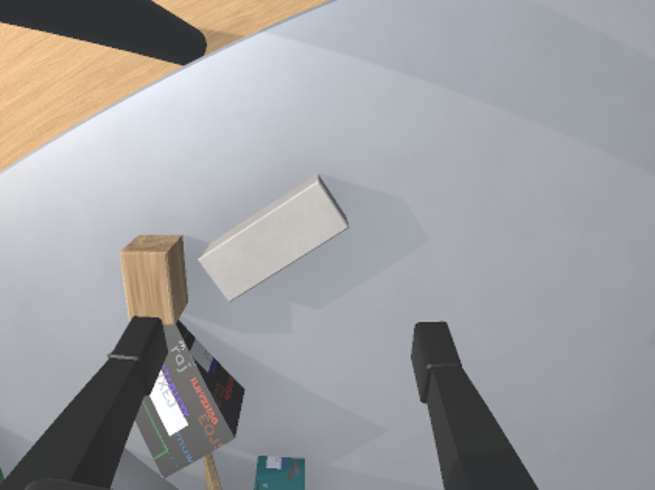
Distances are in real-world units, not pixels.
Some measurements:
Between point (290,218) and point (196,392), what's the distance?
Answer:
109 mm
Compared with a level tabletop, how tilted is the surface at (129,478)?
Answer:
90°
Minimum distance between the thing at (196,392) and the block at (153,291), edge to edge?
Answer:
5 mm
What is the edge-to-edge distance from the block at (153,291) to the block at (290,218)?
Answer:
13 mm
